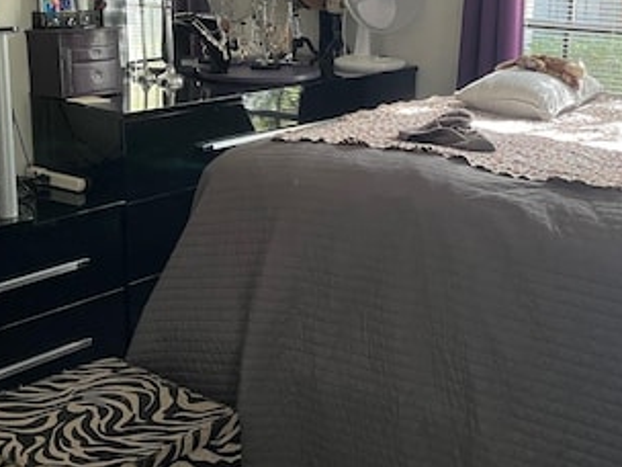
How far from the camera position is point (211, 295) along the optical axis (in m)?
2.29

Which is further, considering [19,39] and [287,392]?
[19,39]

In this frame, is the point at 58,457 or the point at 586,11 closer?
the point at 58,457

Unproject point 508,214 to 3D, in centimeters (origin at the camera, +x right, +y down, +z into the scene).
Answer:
(38, -4, 192)

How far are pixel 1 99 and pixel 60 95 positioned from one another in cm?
50

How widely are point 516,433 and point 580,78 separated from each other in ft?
5.35

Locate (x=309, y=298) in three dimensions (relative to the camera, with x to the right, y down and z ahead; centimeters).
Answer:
(0, 13, 213)

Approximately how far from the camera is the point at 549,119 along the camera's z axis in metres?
2.85

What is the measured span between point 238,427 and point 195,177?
4.59 feet

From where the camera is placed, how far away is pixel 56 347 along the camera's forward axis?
3.05m

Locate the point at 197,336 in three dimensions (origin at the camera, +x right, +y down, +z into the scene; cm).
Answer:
(-25, 23, 230)

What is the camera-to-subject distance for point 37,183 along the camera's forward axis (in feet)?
10.6

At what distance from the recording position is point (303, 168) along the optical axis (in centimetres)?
223

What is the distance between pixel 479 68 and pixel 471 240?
7.32 ft

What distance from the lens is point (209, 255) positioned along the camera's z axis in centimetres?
231

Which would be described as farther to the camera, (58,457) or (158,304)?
(158,304)

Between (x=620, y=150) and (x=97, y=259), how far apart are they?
1.60 m

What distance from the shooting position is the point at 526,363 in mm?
1827

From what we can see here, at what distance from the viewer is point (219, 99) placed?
10.9 feet

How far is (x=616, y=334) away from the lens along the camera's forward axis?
1735 millimetres

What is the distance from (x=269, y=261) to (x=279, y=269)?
0.11 ft

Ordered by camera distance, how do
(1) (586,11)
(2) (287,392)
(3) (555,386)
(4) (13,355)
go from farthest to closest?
(1) (586,11) → (4) (13,355) → (2) (287,392) → (3) (555,386)

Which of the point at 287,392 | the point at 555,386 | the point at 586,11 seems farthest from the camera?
the point at 586,11
